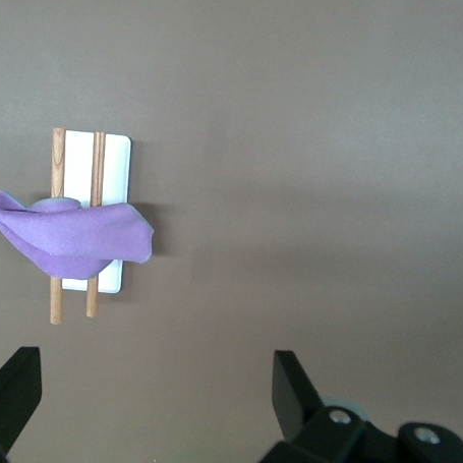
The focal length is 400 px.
Operator: width of the purple towel at (70, 239) in meters? Answer in JSON.
Robot: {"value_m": 0.094}
Operator: Give me the longest visible dimension of the purple towel at (70, 239). Report lengths in meters. Answer in JSON.
Robot: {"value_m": 0.185}
